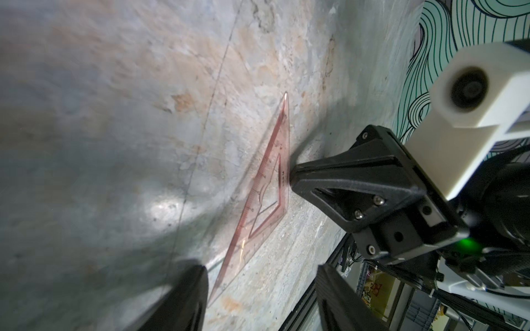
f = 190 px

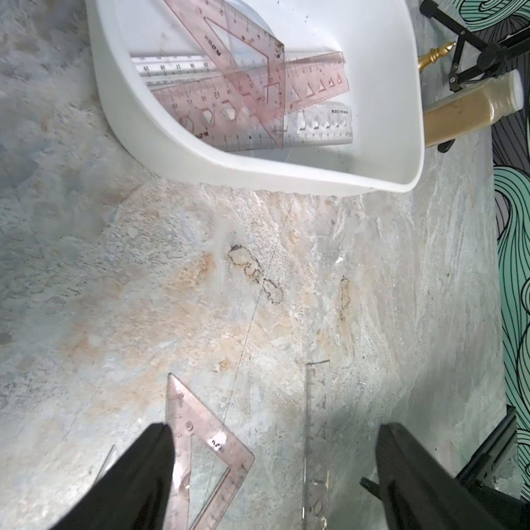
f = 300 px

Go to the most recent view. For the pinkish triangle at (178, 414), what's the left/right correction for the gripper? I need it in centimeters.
5.6 cm to the left
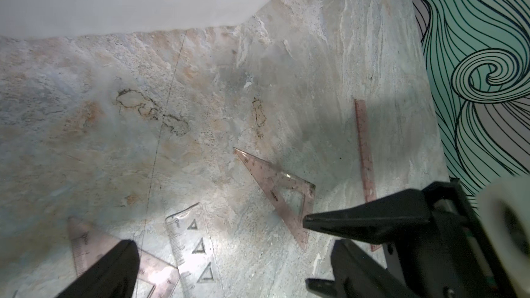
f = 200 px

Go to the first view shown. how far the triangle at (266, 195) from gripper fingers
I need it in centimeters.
4.7 cm
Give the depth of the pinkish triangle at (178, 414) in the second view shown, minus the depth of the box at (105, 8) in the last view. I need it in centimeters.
5.9 cm
